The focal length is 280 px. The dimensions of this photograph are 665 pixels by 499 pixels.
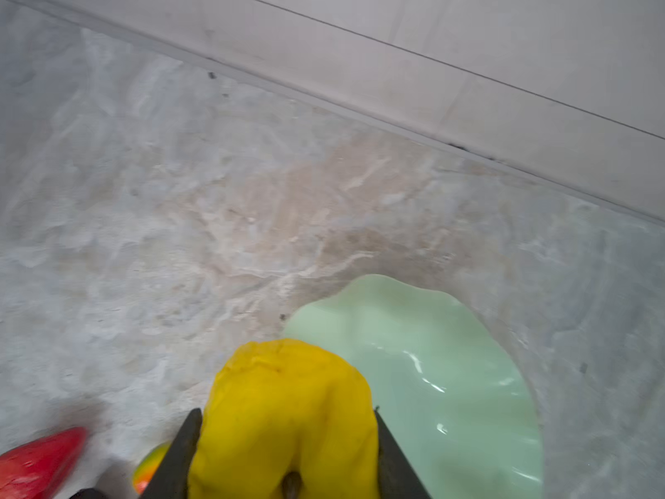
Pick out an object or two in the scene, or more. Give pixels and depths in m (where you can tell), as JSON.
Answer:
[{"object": "lumpy yellow fruit", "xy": [288, 389]}, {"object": "fruit bowl", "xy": [452, 345], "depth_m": 0.274}]

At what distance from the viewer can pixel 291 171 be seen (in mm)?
341

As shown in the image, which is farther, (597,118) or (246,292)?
(597,118)

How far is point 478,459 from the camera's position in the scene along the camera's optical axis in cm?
25.3

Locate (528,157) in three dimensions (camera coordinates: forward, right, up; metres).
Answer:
(0.394, 0.245, 0.108)

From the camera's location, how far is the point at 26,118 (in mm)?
307

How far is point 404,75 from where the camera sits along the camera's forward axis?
0.345 m

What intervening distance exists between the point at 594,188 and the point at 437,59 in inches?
10.38

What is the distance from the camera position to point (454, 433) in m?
0.273

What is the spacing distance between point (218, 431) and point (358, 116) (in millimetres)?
379

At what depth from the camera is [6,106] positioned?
30.7cm

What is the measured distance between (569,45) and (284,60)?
28.5cm

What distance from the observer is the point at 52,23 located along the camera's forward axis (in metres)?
0.344

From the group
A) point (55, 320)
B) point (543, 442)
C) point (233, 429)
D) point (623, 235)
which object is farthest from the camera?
point (623, 235)

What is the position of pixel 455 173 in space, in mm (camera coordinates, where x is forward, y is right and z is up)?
(377, 151, 88)

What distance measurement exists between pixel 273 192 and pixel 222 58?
0.645ft

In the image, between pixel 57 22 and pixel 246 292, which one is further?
pixel 57 22

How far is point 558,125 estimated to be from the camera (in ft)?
1.148
